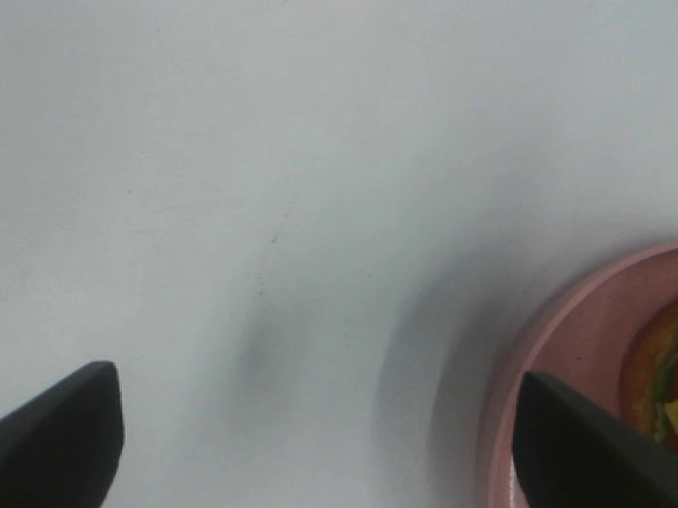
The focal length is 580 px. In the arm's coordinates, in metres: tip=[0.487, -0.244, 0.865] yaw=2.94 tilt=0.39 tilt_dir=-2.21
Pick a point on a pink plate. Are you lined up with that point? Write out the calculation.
Pink plate: pixel (578, 340)
Going straight down, the gripper lands at: (271, 336)
Offset right in the picture ≈ 0.120 m
Offset up in the picture ≈ -0.002 m
Picture right, in the arm's axes = (cos(yaw), sin(yaw)) = (cos(2.94), sin(2.94)) = (-0.980, 0.200)
Picture up, in the arm's axes = (-sin(yaw), cos(yaw)) = (-0.200, -0.980)
Move = offset right × picture right + offset up × picture up = 0.120 × (-0.980, 0.200) + (-0.002) × (-0.200, -0.980) = (-0.117, 0.026) m
Target = tip + move = (0.487, -0.244) + (-0.117, 0.026) = (0.370, -0.218) m
Distance to move = √((-0.117)² + 0.026²) = 0.120 m
Lined up (within 0.02 m)? 0.120 ≥ 0.02, so no
